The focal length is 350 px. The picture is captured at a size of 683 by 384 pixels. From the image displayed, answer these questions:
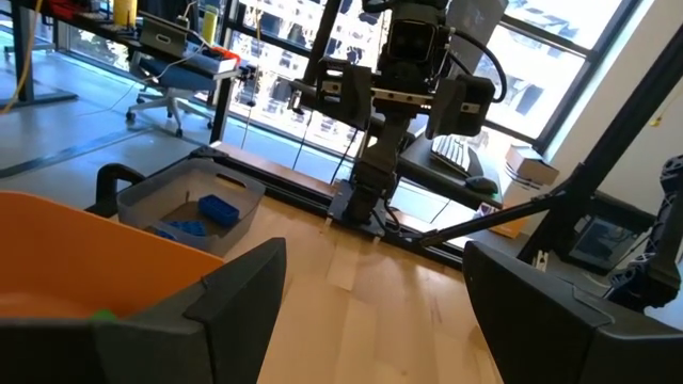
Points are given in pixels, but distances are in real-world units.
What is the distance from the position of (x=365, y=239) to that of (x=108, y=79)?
11.930 feet

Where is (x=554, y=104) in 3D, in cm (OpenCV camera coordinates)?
(206.7, -90.2, 337.6)

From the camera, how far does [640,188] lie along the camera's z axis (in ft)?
9.90

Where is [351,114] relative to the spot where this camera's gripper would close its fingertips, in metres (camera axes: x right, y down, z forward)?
(-0.002, -0.111, 0.283)

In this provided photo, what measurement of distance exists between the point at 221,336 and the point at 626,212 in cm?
398.6

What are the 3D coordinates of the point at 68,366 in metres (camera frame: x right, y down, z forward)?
(-0.029, 0.018, 0.036)

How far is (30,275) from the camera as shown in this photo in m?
0.36

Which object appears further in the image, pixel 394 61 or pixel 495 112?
pixel 495 112

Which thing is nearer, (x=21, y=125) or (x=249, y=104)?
(x=21, y=125)

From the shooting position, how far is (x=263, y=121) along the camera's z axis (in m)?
3.47

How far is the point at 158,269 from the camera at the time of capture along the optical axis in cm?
35.5

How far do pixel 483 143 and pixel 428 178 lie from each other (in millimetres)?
2832

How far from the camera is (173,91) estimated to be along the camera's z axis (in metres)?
2.91

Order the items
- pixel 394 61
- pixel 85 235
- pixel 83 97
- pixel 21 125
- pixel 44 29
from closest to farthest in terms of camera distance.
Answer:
pixel 85 235, pixel 394 61, pixel 21 125, pixel 83 97, pixel 44 29

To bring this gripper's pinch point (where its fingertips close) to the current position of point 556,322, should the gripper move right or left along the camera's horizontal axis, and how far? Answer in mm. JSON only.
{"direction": "right", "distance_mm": 30}

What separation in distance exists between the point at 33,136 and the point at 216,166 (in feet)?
7.37

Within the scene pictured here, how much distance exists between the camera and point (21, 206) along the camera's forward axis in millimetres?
327

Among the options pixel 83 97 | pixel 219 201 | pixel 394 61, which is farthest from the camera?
pixel 83 97

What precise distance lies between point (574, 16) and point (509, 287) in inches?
156.03

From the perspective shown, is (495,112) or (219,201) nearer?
(219,201)

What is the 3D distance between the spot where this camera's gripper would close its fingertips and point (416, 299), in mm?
544

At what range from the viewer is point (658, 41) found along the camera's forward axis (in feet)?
8.77

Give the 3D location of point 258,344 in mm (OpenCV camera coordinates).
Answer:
(-21, 36, 84)

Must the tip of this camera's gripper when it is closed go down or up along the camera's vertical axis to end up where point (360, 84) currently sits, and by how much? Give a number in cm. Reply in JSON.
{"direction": "up", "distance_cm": 14.1}

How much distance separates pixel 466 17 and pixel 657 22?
2.70 meters

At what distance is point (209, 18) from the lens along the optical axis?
2256 millimetres

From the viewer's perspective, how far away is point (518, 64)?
10.790ft
